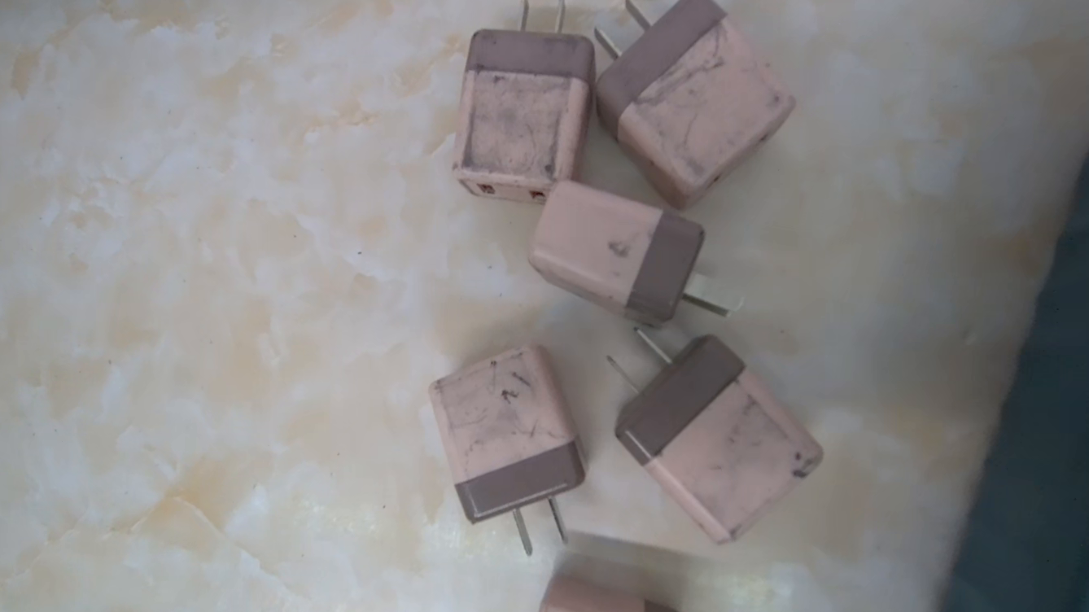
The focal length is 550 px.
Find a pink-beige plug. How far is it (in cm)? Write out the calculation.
Location: (694, 101)
Opposite edges: (638, 38), (741, 161)
Size in the image = sqrt((741 - 638)**2 + (161 - 38)**2) = 160 px
Actual size ~ 4.7 cm
Depth = focal length * actual size / size in the image = 550 * 4.7 / 160 = 16.2 cm
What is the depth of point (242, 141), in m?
0.232
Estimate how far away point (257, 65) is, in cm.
23.1
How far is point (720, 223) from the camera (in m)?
0.186
